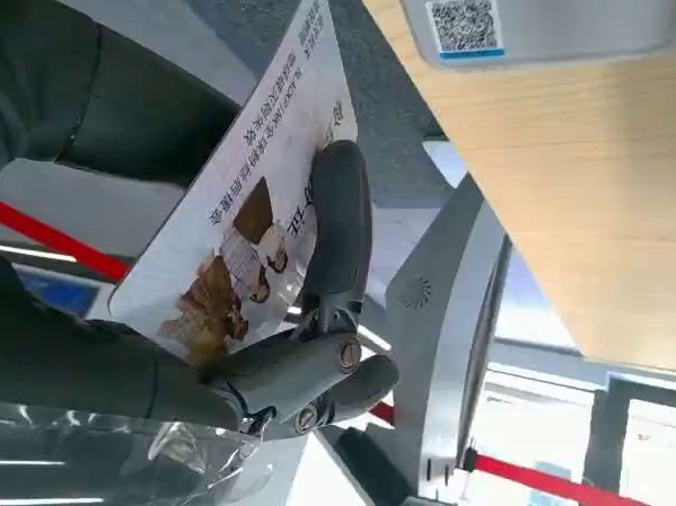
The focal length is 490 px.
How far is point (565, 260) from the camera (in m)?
0.346
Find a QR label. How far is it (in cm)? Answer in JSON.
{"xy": [464, 16], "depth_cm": 15.5}
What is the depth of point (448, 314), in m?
1.252
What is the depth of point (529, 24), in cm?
15.0
